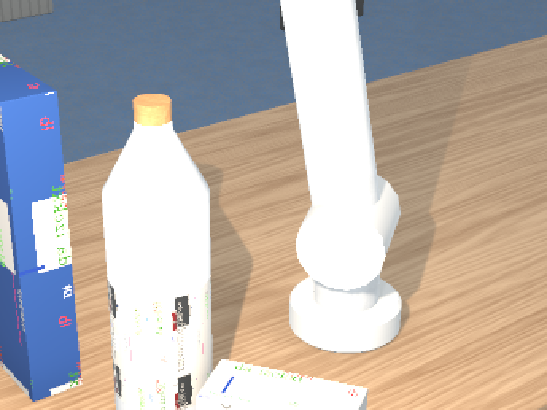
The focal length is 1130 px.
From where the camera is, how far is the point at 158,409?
0.973 m

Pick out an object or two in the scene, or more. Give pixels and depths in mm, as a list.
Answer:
- box (2, 208): 981 mm
- bottle (158, 278): 916 mm

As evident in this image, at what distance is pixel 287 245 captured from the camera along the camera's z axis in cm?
133.8

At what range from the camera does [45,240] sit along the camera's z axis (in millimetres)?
994

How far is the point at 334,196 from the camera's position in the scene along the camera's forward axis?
3.551 ft

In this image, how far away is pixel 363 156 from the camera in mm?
1074

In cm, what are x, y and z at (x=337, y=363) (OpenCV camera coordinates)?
(6.4, 15.7, 111.8)

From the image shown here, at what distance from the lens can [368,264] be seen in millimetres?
1089

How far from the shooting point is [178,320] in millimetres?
938

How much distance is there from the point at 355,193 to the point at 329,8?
7.05 inches

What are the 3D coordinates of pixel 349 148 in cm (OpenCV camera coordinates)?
(7.1, -5.3, 106.3)

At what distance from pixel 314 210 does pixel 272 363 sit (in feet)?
0.519

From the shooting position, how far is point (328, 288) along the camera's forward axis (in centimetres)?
113.2
